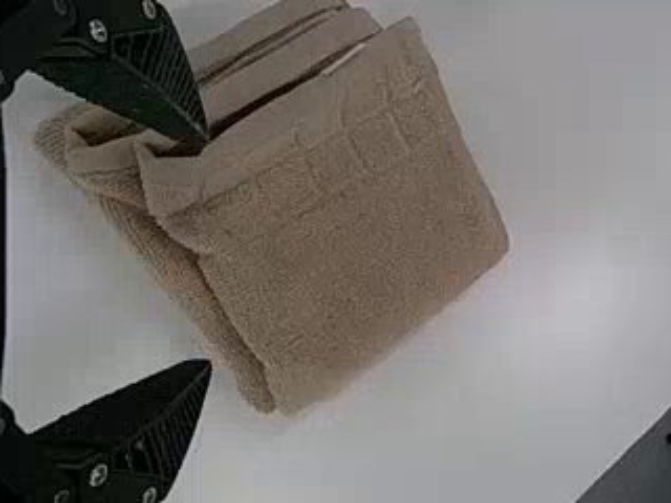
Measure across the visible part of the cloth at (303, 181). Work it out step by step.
Physical size ≈ 19.4 cm
Endpoints: (197, 48), (417, 323)
Apparent size = √((417 - 197)² + (323 - 48)²) = 352 px
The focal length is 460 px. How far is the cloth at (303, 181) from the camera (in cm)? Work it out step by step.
Depth = focal length × physical size / apparent size = 460 × 19.4 / 352 = 25.4 cm
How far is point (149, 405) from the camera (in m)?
0.140
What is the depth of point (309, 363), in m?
0.252
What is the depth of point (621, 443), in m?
0.403
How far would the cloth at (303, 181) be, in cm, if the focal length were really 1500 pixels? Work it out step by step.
Depth = focal length × physical size / apparent size = 1500 × 19.4 / 352 = 82.7 cm
